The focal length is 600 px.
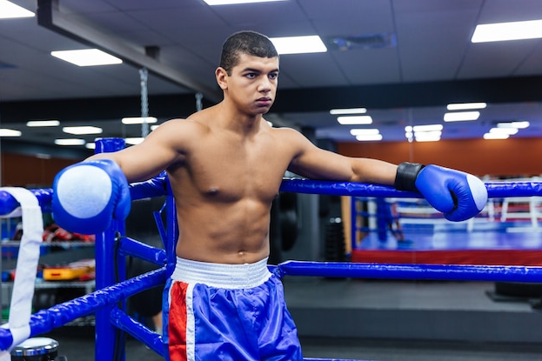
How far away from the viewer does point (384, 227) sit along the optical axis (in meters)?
7.03

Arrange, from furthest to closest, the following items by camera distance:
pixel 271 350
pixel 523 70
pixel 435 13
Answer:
pixel 523 70, pixel 435 13, pixel 271 350

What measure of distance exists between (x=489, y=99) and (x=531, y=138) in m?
0.68

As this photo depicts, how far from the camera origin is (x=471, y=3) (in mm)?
3890

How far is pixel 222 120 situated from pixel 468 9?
3.23 m

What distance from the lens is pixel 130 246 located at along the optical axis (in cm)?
151

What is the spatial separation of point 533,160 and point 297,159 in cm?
514

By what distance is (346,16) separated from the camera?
4.19 meters

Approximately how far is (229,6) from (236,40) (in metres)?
2.77

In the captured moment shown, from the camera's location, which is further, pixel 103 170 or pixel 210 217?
pixel 210 217

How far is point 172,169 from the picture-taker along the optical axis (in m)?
1.26

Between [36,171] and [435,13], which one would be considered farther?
[36,171]

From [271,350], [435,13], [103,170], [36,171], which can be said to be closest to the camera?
[103,170]

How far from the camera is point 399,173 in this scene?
1365 mm

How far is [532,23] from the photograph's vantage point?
438cm

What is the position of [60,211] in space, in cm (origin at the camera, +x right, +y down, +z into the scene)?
(-29, 4, 84)

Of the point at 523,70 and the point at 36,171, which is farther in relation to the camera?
the point at 36,171

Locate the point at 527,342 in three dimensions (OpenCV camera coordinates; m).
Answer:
(2.06, 1.30, 4.81)

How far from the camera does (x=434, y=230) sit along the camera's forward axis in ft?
22.6

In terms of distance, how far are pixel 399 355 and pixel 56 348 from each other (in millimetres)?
3388

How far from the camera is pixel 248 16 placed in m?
4.16

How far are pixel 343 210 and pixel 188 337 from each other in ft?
25.6

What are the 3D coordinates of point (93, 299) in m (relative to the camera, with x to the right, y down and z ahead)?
(-0.31, 0.21, 1.04)
